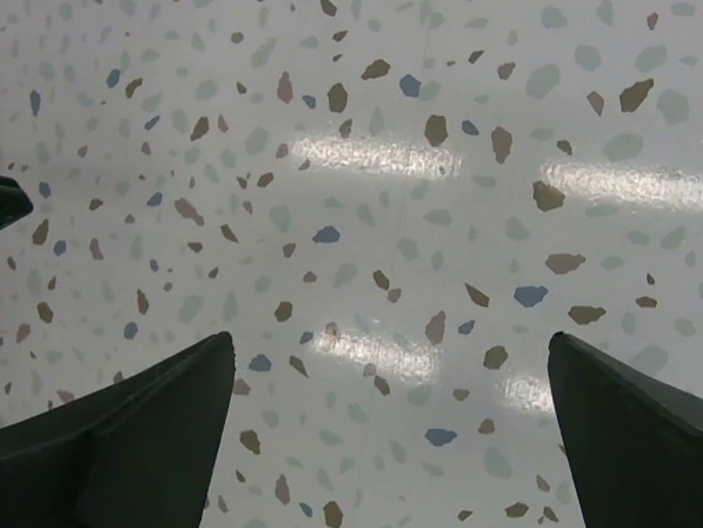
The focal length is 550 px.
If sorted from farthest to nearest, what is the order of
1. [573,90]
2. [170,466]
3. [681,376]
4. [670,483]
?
1. [573,90]
2. [681,376]
3. [170,466]
4. [670,483]

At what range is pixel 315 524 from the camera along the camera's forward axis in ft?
1.195

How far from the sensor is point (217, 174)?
39.6cm

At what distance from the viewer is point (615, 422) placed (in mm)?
100

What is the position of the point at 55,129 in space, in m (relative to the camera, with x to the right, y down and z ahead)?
(-0.241, -0.110, 0.465)

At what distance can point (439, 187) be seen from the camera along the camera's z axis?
32.5 cm

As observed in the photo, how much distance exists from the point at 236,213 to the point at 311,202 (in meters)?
0.060

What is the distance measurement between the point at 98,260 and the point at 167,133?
11.9 cm

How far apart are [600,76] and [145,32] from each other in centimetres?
32.6

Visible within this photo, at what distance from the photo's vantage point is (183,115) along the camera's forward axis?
0.408 meters

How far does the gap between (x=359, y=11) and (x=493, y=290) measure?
0.194 m

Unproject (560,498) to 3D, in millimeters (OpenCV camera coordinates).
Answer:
(119, 133, 296)

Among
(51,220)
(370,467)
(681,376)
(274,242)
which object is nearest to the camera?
(681,376)

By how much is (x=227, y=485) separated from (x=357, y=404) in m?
0.126

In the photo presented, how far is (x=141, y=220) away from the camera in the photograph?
1.400 feet

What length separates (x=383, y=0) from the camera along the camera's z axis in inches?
13.39

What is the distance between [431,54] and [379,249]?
0.399ft

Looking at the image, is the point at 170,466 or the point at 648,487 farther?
the point at 170,466

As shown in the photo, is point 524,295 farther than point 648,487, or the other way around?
point 524,295

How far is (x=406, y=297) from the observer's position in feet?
1.098

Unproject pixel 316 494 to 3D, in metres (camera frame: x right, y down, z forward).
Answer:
(-0.023, 0.155, 0.364)

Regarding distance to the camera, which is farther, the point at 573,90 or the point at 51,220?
the point at 51,220

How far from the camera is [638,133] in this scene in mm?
278
